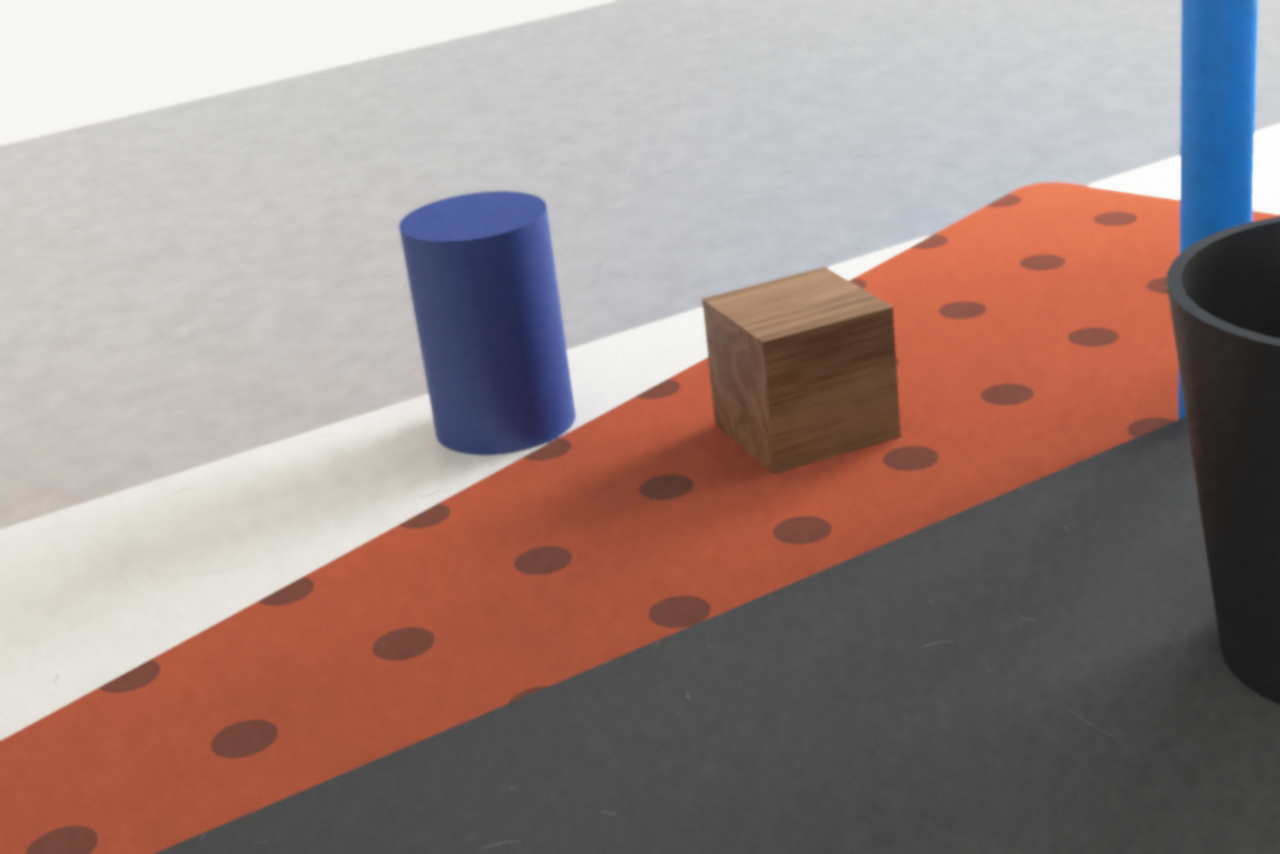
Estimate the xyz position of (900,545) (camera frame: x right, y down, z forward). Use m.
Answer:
(0.068, 0.031, 0.489)

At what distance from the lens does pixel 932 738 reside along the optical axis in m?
0.410

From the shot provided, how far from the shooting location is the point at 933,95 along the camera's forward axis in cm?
415.7

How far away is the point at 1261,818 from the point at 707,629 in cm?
14.2

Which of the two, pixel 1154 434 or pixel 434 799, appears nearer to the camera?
pixel 434 799

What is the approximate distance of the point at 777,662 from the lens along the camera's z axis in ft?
1.460

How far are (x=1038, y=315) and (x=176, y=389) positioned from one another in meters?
2.616

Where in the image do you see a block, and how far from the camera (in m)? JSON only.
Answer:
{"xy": [802, 368], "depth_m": 0.543}

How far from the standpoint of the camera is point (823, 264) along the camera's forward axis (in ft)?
10.764

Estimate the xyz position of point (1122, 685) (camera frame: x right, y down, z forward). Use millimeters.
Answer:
(108, 58, 420)

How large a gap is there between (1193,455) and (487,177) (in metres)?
3.639

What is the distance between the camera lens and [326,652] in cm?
48.9

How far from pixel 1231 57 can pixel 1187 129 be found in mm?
23

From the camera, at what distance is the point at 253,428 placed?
2.914 m

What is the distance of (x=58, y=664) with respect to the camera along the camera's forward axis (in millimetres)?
502

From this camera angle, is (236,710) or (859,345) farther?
(859,345)

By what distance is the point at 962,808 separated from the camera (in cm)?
38.7

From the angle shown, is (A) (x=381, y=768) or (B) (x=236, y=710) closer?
(A) (x=381, y=768)
